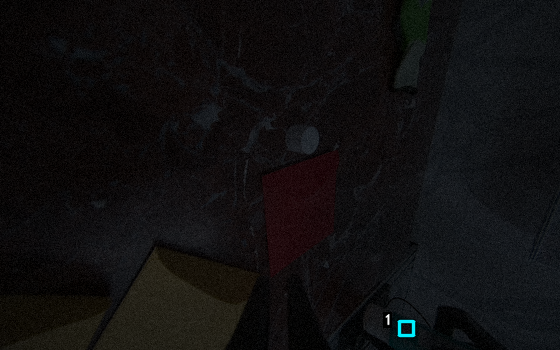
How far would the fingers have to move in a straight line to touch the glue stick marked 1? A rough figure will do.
124 mm.

